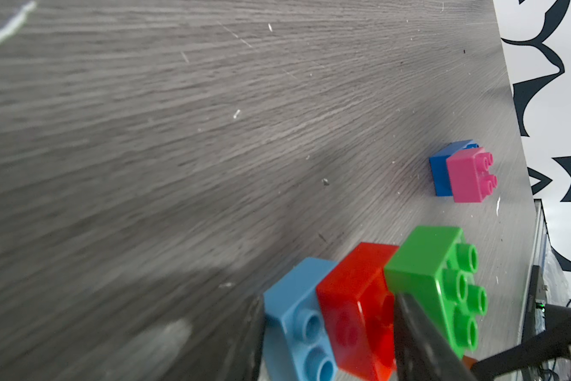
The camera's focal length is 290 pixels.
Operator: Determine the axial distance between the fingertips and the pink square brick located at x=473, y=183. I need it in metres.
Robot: The pink square brick located at x=473, y=183: 0.110 metres.
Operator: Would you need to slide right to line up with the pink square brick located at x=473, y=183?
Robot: Yes
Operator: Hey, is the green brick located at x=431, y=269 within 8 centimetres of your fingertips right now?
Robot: Yes
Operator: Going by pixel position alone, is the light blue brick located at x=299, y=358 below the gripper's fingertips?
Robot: Yes.
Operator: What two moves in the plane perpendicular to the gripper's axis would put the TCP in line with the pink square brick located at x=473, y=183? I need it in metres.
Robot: Go 0.108 metres right and 0.024 metres down.
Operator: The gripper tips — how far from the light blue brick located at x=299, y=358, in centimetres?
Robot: Roughly 1.6 centimetres.
